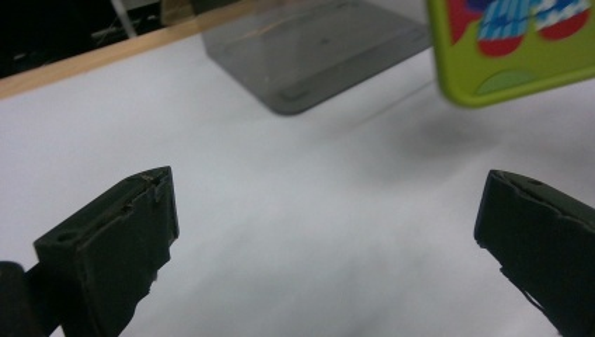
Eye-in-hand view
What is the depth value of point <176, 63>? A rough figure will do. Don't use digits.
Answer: thirty-three centimetres
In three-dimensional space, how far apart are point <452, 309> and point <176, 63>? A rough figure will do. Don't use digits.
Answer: thirty-three centimetres
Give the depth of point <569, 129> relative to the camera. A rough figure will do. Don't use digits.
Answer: twenty-three centimetres
